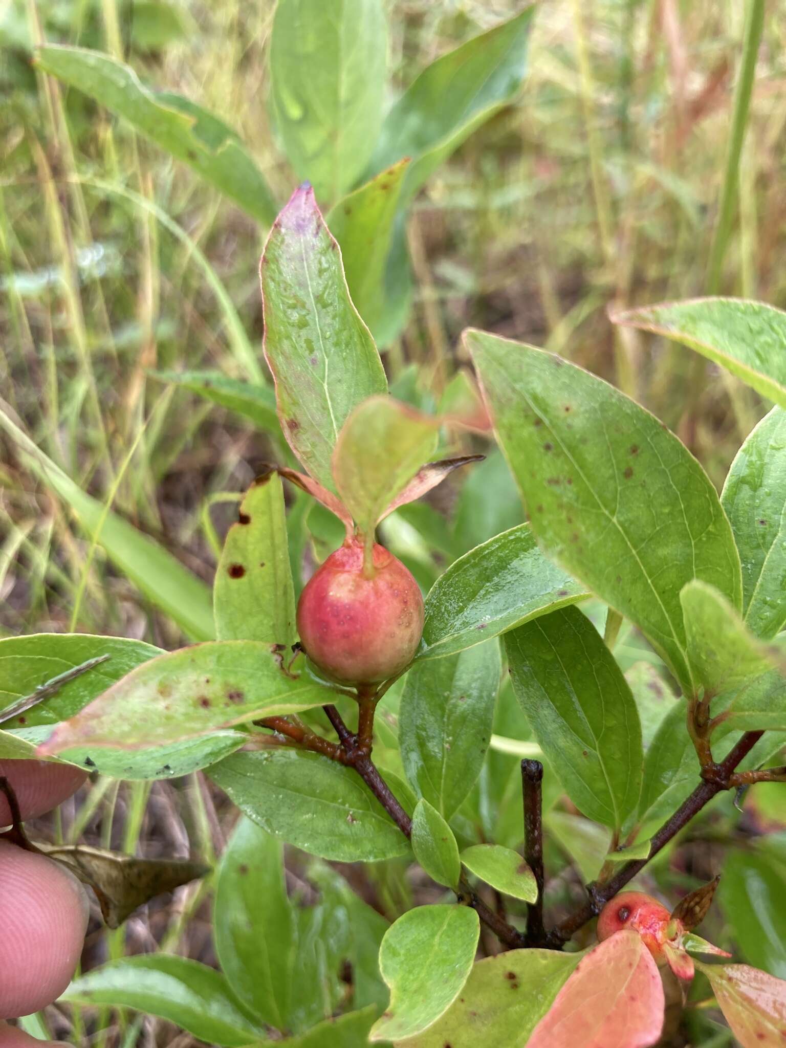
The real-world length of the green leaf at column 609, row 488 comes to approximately 43 millimetres.
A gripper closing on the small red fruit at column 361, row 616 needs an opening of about 13 millimetres.
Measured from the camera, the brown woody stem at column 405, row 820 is 144 millimetres away.
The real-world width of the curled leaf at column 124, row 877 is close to 10 millimetres.
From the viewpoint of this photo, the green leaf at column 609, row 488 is 126 millimetres away.
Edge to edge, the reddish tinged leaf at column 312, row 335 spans 11 millimetres.
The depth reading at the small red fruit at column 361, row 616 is 127 millimetres.
